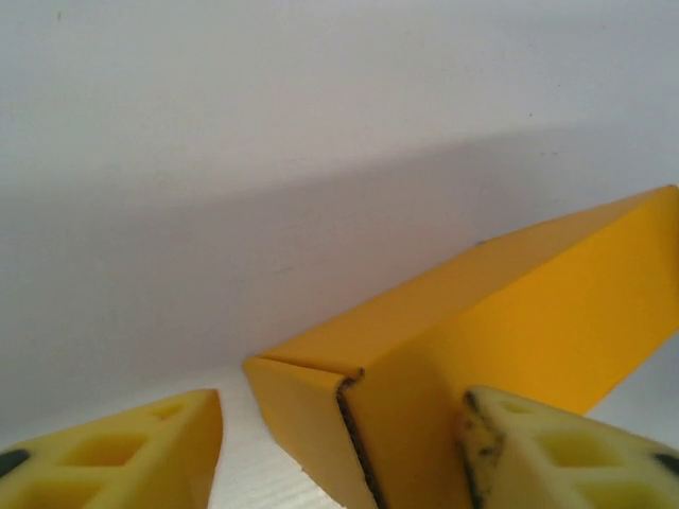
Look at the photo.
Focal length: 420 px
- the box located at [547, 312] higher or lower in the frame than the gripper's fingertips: Higher.
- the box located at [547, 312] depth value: 0.121 m.
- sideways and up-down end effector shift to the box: Right by 0.059 m, then up by 0.004 m.
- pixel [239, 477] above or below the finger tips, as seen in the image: Below.
